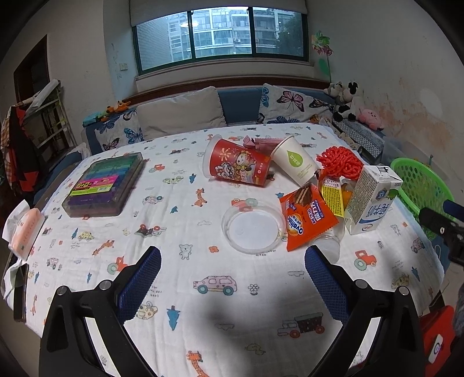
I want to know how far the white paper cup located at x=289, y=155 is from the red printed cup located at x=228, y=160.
Somewhere around 11.0 cm.
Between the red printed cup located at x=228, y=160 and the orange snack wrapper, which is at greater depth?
the red printed cup
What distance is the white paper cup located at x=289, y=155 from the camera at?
The white paper cup located at x=289, y=155 sits about 30.1 cm away.
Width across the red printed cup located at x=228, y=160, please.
It measures about 6.7 cm.
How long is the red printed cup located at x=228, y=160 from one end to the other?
Estimated 11.8 cm.
